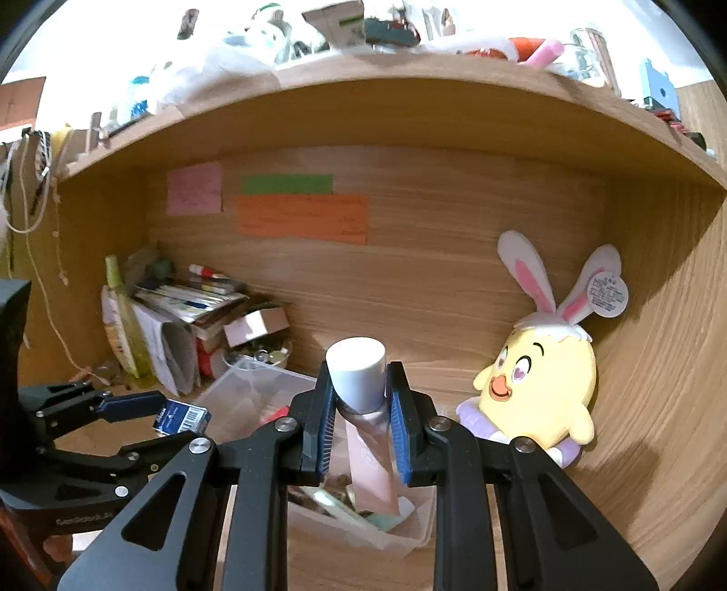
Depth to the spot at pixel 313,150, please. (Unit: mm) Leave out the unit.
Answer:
330
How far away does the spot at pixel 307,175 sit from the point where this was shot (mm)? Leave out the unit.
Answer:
346
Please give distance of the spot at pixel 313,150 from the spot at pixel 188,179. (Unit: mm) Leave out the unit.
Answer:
246
